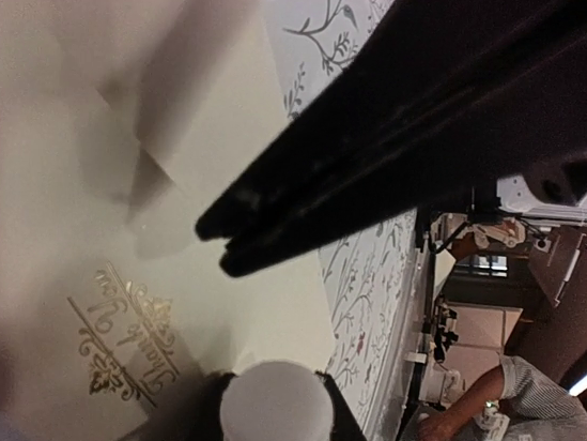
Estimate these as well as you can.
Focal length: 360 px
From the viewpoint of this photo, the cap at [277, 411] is 50 mm away.
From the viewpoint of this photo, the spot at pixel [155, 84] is 66 mm away.
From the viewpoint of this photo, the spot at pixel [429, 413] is 876 mm away.
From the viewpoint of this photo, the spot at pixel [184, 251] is 79 mm away.
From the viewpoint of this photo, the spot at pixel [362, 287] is 234 mm away.
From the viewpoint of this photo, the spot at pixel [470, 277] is 3841 mm away.
